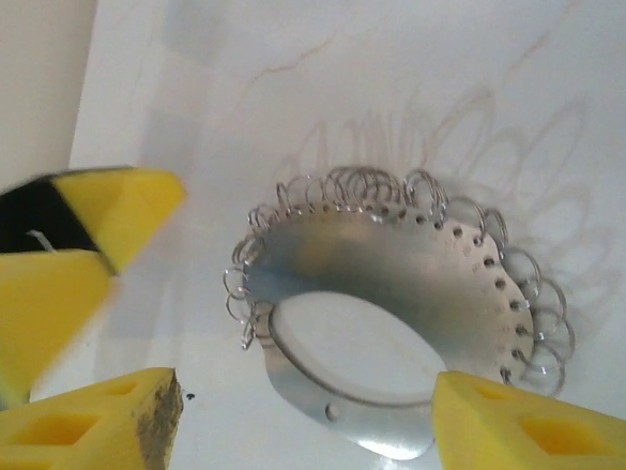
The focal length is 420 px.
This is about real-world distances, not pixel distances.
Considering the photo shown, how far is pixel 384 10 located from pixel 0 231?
223 mm

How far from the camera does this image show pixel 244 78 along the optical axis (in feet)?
1.032

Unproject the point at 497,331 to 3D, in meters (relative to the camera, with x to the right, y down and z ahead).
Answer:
(0.074, 0.039, 0.171)

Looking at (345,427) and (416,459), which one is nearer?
(416,459)

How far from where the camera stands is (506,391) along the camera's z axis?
0.081 metres

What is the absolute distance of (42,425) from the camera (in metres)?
0.069

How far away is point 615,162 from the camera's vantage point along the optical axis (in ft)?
0.499

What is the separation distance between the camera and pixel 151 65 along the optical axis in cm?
43.2

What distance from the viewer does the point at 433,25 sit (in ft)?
0.688

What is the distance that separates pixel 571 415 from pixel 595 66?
0.144 metres

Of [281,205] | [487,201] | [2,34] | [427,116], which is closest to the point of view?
[487,201]

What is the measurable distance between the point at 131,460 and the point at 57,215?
0.581 feet

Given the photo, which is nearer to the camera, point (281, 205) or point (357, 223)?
point (357, 223)

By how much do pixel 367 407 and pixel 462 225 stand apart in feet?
0.326

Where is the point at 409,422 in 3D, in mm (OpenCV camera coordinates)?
(44, 85, 191)

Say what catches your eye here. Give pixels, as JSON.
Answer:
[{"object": "keyring", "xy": [410, 271]}]

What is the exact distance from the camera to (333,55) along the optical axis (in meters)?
0.254

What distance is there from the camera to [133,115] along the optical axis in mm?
447
